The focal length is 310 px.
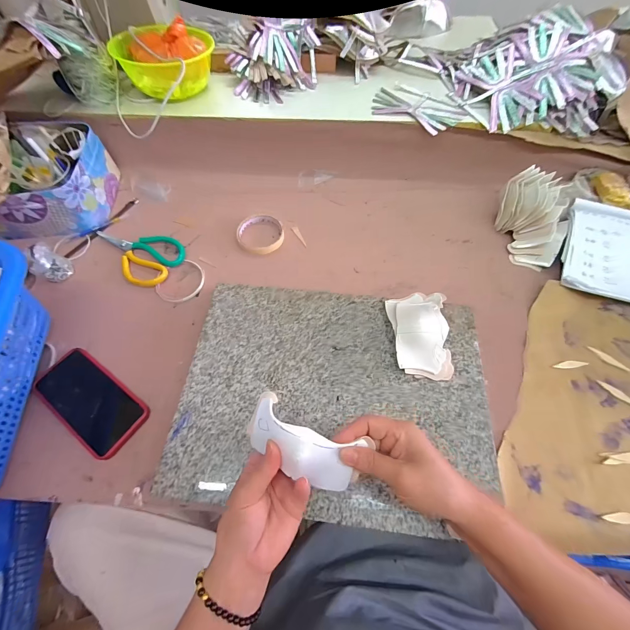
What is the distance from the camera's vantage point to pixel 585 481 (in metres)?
0.371

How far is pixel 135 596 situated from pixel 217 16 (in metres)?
1.212

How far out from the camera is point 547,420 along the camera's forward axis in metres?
0.412

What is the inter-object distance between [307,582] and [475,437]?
29.4 cm

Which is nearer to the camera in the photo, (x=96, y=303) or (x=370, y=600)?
(x=370, y=600)

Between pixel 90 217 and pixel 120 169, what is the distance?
149 millimetres

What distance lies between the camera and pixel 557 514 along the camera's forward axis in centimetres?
35.4

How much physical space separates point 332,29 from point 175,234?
20.97 inches

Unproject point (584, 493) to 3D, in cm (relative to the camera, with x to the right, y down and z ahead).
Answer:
(31.7, 21.0, 36.5)

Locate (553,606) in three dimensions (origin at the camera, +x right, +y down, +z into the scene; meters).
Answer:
(0.190, 0.233, 0.246)

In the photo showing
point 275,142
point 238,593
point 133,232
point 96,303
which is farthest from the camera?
point 275,142

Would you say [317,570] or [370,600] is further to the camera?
[317,570]

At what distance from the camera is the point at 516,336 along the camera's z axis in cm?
46.6

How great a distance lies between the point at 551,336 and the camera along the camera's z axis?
0.467 m

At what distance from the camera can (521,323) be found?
47.2 cm

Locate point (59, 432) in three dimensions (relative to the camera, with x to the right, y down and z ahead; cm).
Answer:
(-32.6, 15.0, 38.0)

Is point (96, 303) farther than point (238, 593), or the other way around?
point (96, 303)

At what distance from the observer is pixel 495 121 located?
57.8cm

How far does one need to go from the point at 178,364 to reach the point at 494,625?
52.7 centimetres

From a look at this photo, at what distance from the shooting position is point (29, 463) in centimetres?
38.3

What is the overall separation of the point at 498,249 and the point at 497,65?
0.367 metres

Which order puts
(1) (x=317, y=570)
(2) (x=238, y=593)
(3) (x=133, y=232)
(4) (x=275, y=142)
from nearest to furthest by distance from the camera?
1. (2) (x=238, y=593)
2. (1) (x=317, y=570)
3. (3) (x=133, y=232)
4. (4) (x=275, y=142)

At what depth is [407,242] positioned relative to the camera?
545mm
